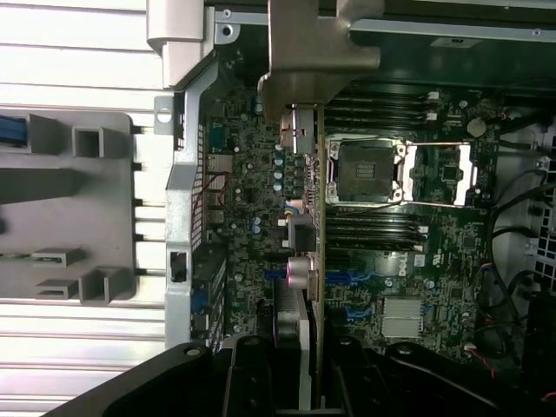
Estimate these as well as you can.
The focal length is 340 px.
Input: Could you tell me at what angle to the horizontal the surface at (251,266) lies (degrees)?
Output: 1
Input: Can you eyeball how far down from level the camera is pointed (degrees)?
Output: 84
